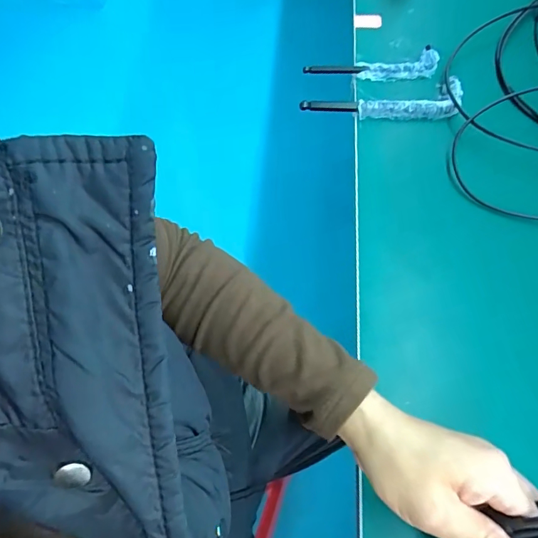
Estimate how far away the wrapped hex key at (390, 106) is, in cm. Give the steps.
Endpoints: (301, 109), (460, 82)
Actual size ≈ 18.7 cm
Size in the image = √((460 - 301)² + (109 - 82)²) = 161 px
Focal length ≈ 420 px
Distance = focal length · actual size / size in the image = 420 · 18.7 / 161 = 48.8 cm
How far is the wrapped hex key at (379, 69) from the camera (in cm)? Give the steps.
Endpoints: (303, 73), (436, 51)
Actual size ≈ 16.5 cm
Size in the image = √((436 - 303)² + (73 - 51)²) = 135 px
Distance = focal length · actual size / size in the image = 420 · 16.5 / 135 = 51.3 cm
